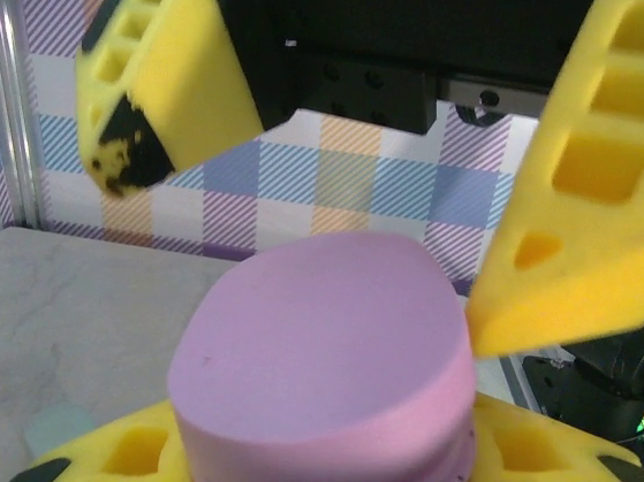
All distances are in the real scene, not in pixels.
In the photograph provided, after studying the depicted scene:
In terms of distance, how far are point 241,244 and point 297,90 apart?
59.6 centimetres

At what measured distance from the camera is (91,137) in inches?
4.11

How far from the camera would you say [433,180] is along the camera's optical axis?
0.663 meters

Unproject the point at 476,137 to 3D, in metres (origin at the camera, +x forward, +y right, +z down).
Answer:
(0.634, 0.218, -0.146)

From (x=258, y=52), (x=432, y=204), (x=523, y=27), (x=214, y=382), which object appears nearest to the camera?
(x=214, y=382)

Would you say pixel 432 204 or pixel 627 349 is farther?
pixel 432 204

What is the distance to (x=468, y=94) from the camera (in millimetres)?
134

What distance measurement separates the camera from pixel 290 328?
2.50 inches

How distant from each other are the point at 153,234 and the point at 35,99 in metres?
0.269

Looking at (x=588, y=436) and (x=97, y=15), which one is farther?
(x=97, y=15)

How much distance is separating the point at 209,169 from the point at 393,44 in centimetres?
60.7

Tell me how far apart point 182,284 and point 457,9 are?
0.533 m

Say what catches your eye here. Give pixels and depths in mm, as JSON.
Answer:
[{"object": "purple case", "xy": [327, 364], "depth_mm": 56}, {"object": "tabletop", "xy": [69, 296], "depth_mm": 534}]

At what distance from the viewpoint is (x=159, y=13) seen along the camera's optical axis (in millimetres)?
110

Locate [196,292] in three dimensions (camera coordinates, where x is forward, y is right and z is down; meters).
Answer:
(0.571, -0.158, 0.065)

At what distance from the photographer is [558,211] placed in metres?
0.060

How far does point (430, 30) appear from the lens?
12.0 centimetres

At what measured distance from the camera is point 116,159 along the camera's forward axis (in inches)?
4.26
